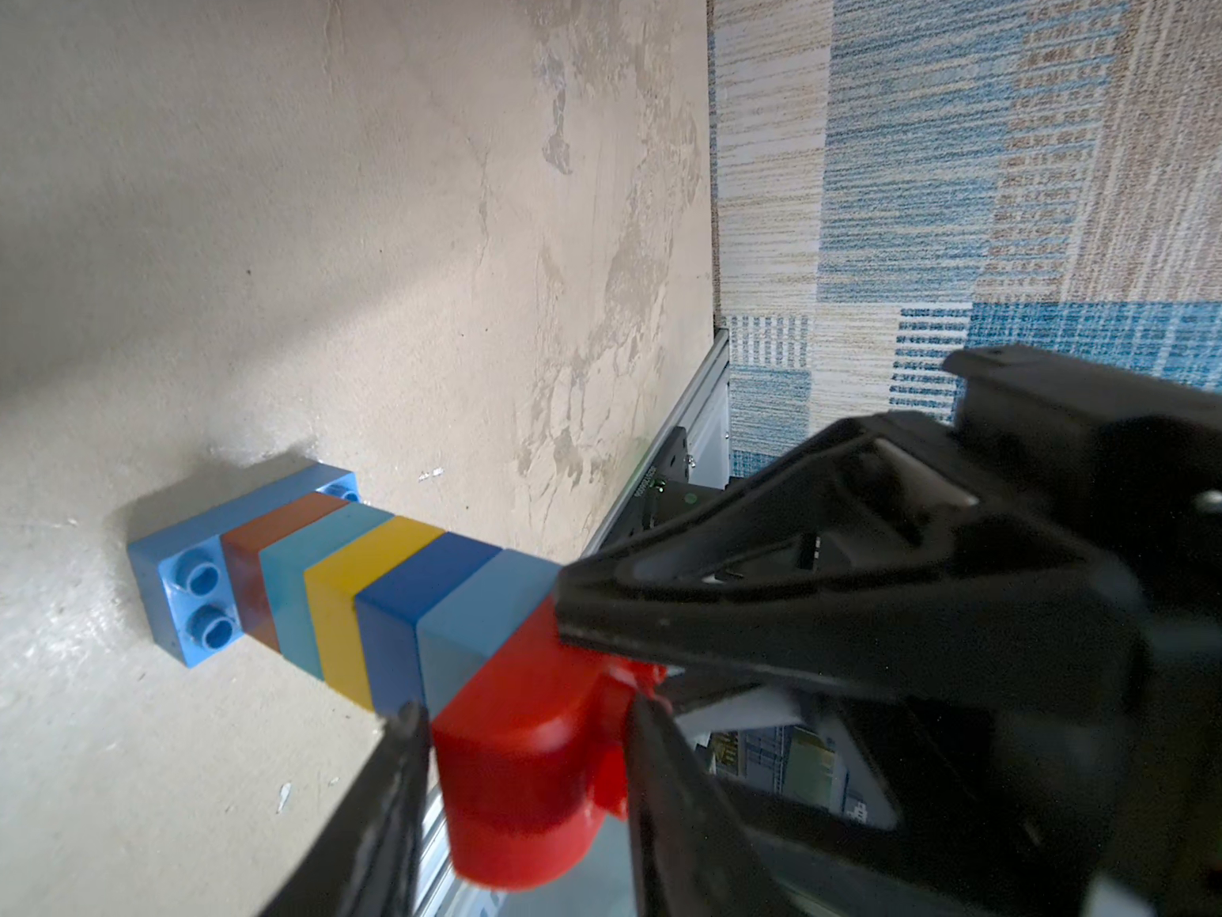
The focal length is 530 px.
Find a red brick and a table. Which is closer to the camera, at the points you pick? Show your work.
Red brick: at (521, 755), depth ≈ 8.4 cm
Table: at (45, 297), depth ≈ 12.1 cm
Comparison: 8.4 < 12.1
Answer: red brick
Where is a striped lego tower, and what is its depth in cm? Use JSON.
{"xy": [326, 593], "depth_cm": 13.0}
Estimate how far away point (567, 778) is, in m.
0.087
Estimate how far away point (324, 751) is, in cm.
20.4
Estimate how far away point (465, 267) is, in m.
0.238
